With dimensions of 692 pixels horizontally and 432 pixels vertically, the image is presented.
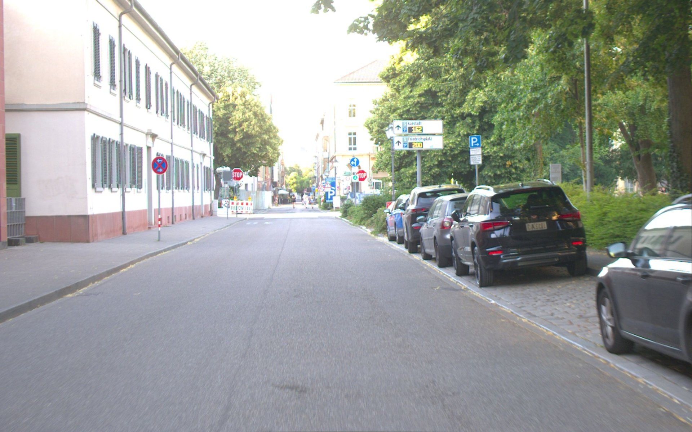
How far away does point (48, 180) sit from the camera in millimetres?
36562

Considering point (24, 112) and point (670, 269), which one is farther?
point (24, 112)

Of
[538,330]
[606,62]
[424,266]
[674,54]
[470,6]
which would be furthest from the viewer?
[606,62]

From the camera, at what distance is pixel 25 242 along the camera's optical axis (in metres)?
34.0

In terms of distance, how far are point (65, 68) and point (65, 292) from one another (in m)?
18.9

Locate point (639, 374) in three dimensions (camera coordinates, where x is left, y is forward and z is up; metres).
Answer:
(-2.48, 10.35, -1.36)

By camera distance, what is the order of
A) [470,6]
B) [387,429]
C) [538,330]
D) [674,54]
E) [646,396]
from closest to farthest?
[387,429]
[646,396]
[538,330]
[470,6]
[674,54]

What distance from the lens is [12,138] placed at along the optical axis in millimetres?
31878

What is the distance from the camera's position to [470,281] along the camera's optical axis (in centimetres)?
2147

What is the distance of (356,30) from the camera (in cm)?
1769

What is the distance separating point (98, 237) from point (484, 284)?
61.6ft

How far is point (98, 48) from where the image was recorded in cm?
3693

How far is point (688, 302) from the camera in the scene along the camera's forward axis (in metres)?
9.18

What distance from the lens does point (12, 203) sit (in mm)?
31784

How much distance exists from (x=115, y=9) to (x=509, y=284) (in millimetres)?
23852

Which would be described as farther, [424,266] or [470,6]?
[424,266]

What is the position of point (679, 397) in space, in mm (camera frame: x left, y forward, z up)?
(-2495, 9165, -1371)

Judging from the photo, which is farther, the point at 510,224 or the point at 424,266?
the point at 424,266

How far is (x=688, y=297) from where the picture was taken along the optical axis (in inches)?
362

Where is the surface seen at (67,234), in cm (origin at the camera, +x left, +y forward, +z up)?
(818, 3659, -67)

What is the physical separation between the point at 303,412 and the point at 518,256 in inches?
446

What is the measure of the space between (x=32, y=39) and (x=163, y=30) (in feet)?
48.7

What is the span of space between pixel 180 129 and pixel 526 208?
4104 centimetres
